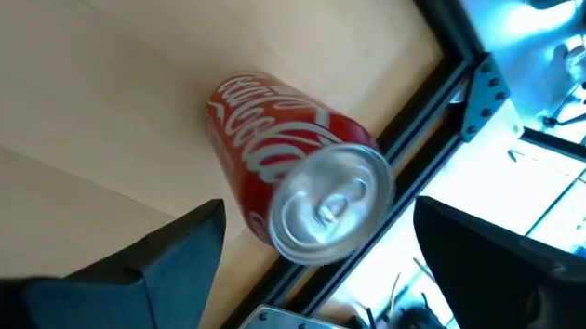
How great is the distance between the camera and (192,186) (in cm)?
22.4

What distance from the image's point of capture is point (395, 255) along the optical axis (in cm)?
35.8

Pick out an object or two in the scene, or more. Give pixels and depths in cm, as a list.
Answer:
- red soda can [294,193]: 10.6 cm

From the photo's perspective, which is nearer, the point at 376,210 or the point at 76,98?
the point at 376,210

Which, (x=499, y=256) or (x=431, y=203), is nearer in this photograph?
(x=499, y=256)

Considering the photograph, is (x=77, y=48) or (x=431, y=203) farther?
(x=77, y=48)

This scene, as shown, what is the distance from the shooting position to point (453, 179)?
34.2cm

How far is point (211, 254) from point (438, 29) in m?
0.248

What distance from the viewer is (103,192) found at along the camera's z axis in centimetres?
20.1

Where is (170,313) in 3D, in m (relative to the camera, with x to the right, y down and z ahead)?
(-0.028, 0.034, 0.069)

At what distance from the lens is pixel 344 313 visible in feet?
1.205

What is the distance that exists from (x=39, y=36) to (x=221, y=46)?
3.69 inches

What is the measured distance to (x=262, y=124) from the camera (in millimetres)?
127

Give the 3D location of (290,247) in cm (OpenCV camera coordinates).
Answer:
(-0.1, 3.1, 11.4)

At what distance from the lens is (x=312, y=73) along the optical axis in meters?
0.224

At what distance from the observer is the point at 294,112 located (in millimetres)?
126

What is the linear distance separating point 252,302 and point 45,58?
0.247 m

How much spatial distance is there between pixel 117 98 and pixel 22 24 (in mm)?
52
